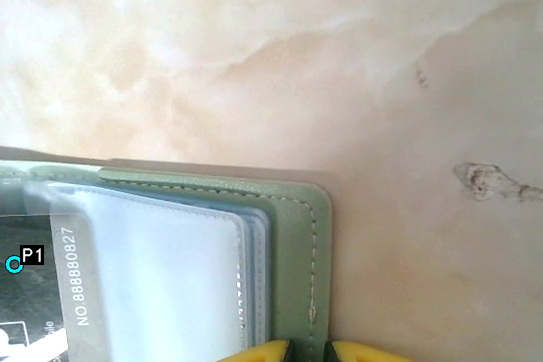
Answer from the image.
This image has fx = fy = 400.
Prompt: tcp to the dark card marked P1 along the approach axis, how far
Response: 1.6 cm

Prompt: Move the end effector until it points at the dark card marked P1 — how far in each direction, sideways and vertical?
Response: left by 7.5 cm / up by 1.6 cm

